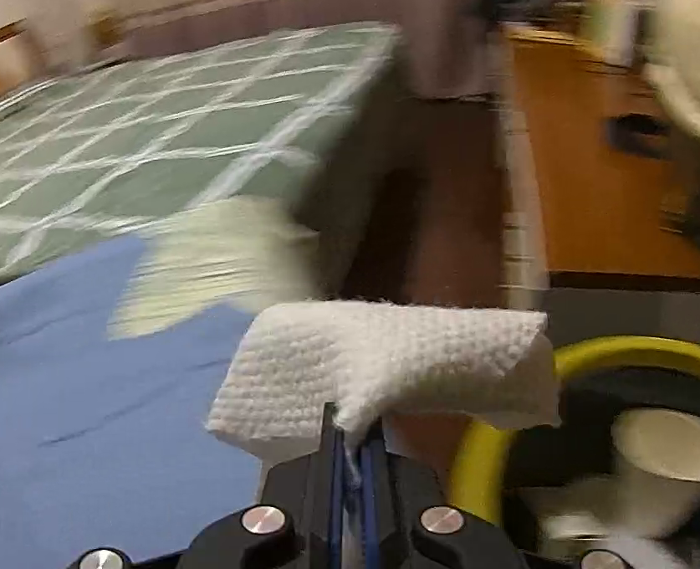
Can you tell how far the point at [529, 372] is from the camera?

About 11.7 centimeters

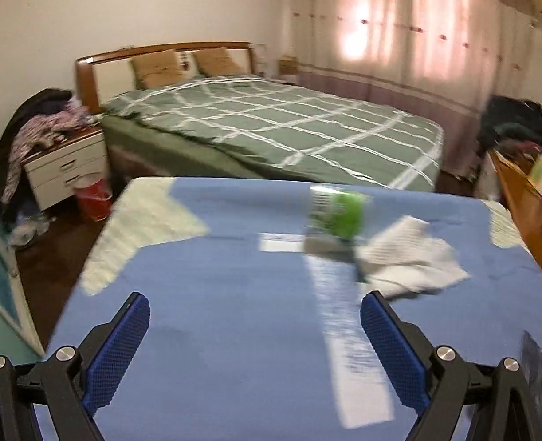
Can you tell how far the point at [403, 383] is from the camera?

About 6.9 centimeters

